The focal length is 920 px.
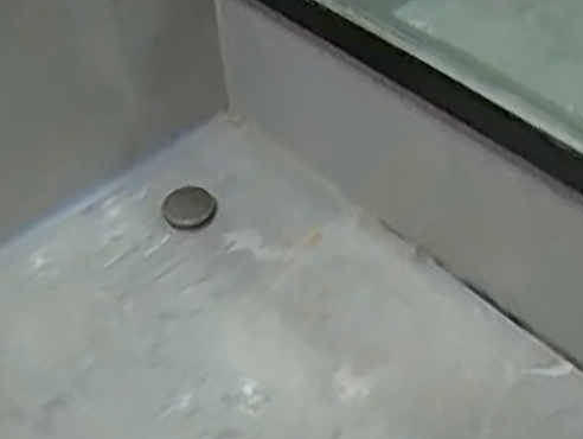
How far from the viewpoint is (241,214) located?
623mm

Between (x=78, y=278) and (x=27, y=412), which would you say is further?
(x=78, y=278)

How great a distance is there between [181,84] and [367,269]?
0.617 ft

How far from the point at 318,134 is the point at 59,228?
7.43 inches

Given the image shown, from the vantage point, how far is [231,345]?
54.9 cm

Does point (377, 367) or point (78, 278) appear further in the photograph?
point (78, 278)

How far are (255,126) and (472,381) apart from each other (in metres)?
0.258

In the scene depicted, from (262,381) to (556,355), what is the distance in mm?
171

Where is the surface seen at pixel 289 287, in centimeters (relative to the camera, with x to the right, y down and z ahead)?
(-0.1, 4.3, 57.6)

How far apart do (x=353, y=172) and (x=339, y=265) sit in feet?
0.241

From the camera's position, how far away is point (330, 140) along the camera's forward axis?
24.94 inches

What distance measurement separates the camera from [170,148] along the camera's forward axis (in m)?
0.663

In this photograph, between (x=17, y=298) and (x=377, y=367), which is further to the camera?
(x=17, y=298)

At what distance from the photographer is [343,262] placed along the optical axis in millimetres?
586

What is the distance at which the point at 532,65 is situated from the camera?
2.341 feet

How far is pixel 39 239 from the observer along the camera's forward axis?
62.1 cm

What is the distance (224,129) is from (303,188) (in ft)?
0.289

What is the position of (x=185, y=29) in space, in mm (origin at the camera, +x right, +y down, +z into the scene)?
(-72, -129, 618)

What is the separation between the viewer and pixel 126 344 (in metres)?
0.558

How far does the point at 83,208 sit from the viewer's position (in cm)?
63.5

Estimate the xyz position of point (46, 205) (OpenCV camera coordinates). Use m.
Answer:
(-0.168, -0.009, 0.631)
